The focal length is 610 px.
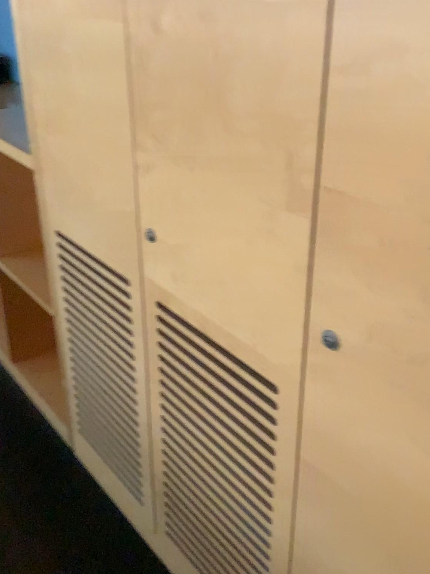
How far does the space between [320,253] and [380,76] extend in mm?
284

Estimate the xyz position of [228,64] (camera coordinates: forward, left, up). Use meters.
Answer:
(0.96, -0.02, 0.36)

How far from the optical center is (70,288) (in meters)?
1.87

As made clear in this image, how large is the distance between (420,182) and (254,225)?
1.13ft

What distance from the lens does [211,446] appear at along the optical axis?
1.42 meters

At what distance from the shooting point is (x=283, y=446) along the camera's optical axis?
1.19m

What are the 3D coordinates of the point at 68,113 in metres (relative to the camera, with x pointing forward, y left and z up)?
(1.53, 0.37, 0.44)

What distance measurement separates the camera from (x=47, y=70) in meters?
1.56

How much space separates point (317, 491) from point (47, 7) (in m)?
1.24

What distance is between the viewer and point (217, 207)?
43.3 inches

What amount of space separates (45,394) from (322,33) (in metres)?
2.00

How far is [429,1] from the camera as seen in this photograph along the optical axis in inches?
26.0

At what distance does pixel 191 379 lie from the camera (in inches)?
55.6

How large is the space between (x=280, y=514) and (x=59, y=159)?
1.06m

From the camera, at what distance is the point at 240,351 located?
115 cm

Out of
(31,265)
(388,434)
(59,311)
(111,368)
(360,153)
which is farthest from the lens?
(31,265)

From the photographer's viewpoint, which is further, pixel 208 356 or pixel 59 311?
pixel 59 311

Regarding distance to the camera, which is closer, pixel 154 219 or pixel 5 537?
pixel 154 219

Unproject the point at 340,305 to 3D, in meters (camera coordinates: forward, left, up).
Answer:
(0.92, -0.19, -0.03)

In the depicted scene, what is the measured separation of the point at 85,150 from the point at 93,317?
509 mm

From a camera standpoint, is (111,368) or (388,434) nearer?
(388,434)

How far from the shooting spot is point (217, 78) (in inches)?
39.0

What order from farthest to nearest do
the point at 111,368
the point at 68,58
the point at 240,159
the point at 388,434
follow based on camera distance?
the point at 111,368 → the point at 68,58 → the point at 240,159 → the point at 388,434
